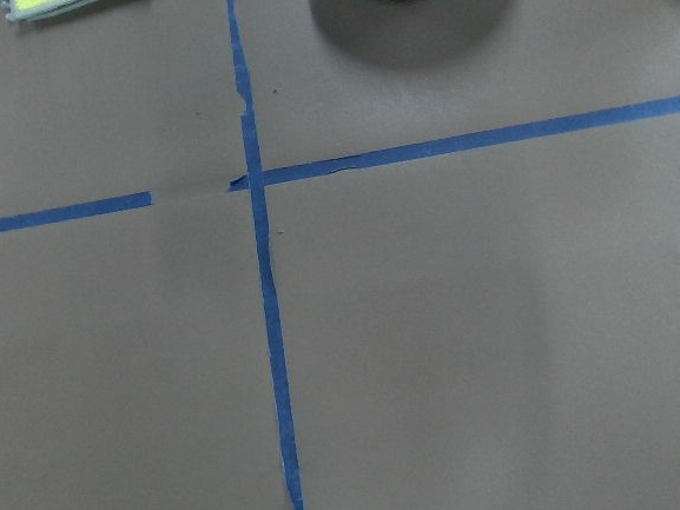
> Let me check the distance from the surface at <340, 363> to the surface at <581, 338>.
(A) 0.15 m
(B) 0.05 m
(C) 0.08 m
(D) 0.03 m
(A)
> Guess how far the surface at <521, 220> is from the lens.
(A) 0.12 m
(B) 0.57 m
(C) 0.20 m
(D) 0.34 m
(D)
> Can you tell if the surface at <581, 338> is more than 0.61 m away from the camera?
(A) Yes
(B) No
(B)
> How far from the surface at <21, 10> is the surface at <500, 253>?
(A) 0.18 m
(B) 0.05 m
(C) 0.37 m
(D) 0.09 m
(C)
